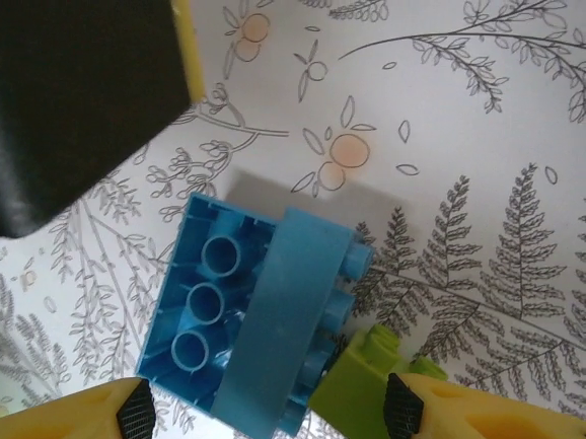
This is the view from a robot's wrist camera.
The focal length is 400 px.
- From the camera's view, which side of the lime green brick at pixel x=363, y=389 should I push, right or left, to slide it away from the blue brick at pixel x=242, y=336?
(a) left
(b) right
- a
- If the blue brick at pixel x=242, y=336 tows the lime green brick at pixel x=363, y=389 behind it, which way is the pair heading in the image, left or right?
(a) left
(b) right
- a
